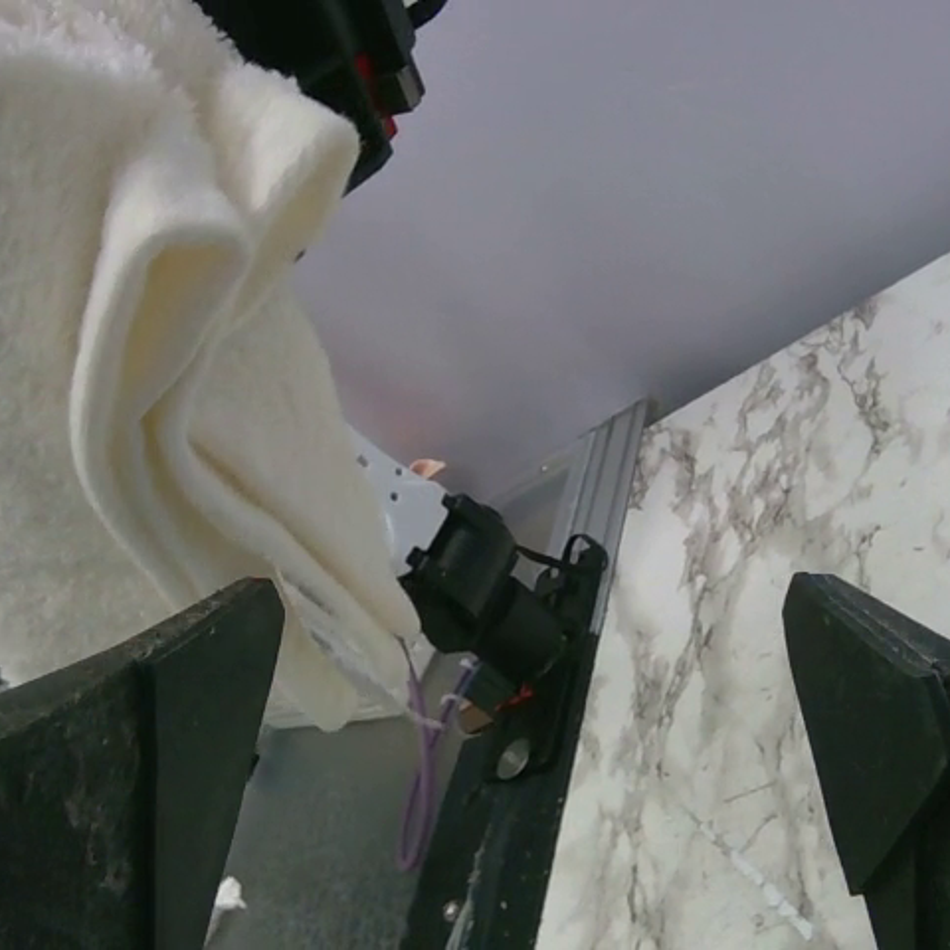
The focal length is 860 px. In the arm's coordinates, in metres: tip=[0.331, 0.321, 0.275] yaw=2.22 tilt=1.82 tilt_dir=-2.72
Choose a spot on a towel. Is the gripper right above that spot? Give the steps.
Towel: pixel (40, 187)
Spot straight below the gripper: (535, 586)
Error right in the image ~ -0.005 m
Error up in the image ~ -0.003 m
Image right, in the arm's axes = (cos(yaw), sin(yaw)) = (cos(2.22), sin(2.22)) = (-0.605, 0.797)
Image up, in the arm's axes = (-sin(yaw), cos(yaw)) = (-0.797, -0.605)
Move = error right * image right + error up * image up = -0.005 * (-0.605, 0.797) + (-0.003) * (-0.797, -0.605) = (0.005, -0.002) m
Goal = tip + move = (0.331, 0.321) + (0.005, -0.002) = (0.336, 0.319) m
Length of the move = sqrt(0.005**2 + (-0.002)**2) = 0.005 m
Lined up (within 0.02 m)? 0.005 < 0.02, so yes
